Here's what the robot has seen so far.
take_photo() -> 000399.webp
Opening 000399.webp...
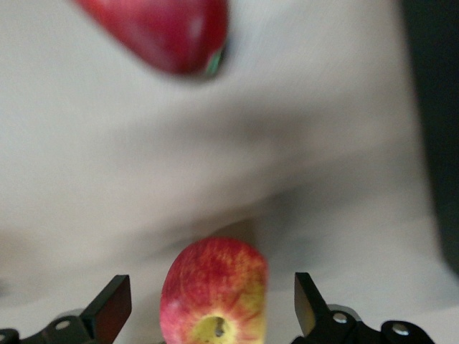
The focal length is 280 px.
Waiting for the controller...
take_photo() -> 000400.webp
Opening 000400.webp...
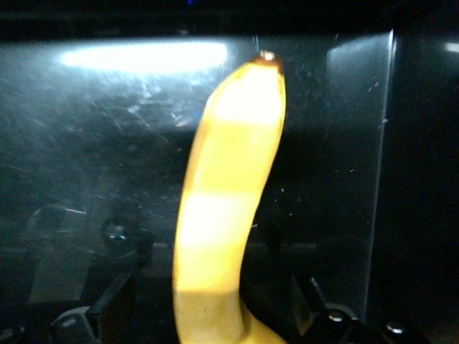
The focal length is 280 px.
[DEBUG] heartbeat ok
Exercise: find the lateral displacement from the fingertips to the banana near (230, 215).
Right by 0.4 inches.

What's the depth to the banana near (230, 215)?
4.8 inches.

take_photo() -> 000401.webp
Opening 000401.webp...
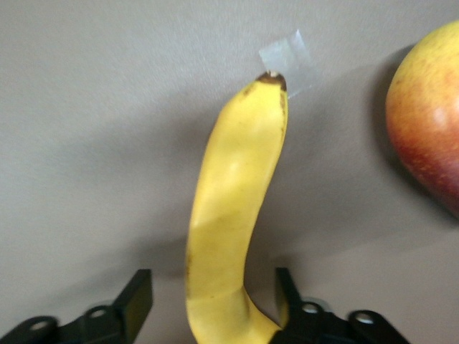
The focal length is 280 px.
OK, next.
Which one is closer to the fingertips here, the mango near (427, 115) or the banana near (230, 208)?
The banana.

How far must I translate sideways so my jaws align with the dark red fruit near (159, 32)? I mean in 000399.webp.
Left by 0.8 inches.

